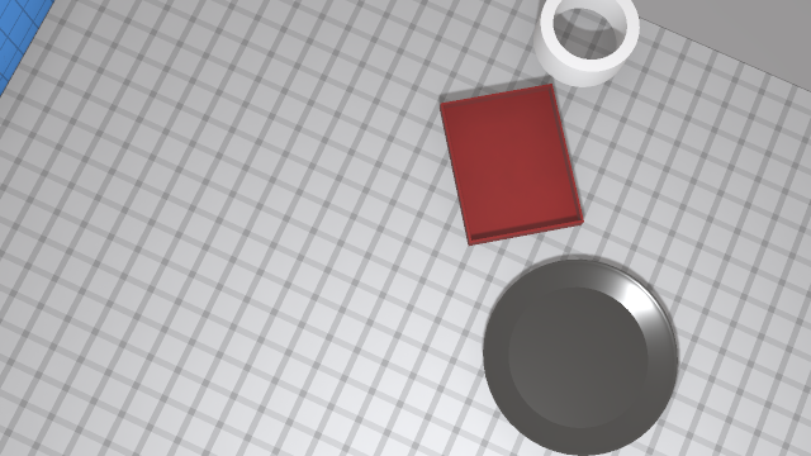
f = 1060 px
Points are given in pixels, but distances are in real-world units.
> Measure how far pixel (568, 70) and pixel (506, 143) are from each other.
About 9.8 centimeters.
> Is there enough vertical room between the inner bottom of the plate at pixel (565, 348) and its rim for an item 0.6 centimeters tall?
Yes.
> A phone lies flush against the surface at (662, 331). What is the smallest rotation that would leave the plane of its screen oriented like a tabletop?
About 24°.
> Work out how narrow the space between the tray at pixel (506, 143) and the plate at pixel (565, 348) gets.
About 3.4 centimeters.
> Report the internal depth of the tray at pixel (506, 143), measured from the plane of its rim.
About 1.4 centimeters.
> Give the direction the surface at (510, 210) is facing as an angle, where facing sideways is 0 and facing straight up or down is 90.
About 90°.
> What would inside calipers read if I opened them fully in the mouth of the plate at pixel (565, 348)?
About 19.1 centimeters.
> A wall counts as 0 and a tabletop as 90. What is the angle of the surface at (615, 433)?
About 68°.
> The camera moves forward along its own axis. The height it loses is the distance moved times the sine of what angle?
About 79°.
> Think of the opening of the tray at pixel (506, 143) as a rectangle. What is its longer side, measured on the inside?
About 14.5 centimeters.
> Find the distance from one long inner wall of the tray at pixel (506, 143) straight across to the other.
About 11.4 centimeters.
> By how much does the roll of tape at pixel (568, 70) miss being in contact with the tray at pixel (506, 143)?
About 1.2 centimeters.
